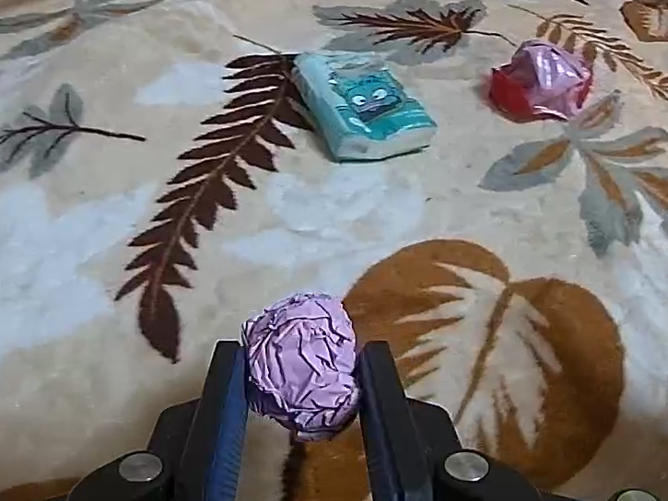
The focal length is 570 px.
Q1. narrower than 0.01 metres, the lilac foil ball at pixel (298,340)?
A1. no

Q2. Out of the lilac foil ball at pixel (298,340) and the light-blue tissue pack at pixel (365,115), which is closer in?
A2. Looks like the lilac foil ball.

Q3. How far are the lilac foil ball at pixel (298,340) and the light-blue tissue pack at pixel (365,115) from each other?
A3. The distance is about 18.5 centimetres.

